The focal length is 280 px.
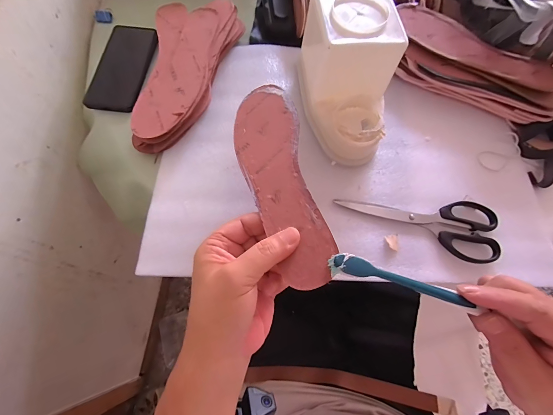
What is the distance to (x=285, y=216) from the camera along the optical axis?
0.798 ft

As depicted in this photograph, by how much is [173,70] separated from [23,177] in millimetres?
262

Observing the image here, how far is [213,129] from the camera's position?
400mm

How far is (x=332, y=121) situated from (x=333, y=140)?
24 mm

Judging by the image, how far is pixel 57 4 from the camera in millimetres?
424

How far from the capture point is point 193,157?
0.38m

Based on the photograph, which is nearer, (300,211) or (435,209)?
(300,211)

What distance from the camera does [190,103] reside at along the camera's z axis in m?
0.38

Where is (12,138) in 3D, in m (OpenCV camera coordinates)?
(-0.356, -0.093, 0.373)

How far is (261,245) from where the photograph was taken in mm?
216

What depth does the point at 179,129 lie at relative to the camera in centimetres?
39.5

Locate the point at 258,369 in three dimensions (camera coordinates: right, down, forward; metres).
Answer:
(-0.027, 0.243, 0.411)

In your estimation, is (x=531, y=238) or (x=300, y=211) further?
(x=531, y=238)

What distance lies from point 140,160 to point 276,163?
0.757 feet

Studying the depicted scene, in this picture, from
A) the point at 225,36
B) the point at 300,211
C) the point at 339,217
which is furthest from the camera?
the point at 225,36

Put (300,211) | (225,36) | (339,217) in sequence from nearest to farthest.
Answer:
1. (300,211)
2. (339,217)
3. (225,36)

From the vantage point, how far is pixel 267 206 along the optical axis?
0.25 m

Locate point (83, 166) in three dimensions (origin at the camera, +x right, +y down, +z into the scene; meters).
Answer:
(-0.347, -0.074, 0.496)

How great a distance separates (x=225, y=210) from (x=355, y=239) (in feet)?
0.54

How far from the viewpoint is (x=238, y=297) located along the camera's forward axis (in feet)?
0.66

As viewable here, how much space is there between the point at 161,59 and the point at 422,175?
41.0cm

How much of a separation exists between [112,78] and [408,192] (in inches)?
22.57

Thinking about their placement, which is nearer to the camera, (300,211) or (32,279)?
(300,211)
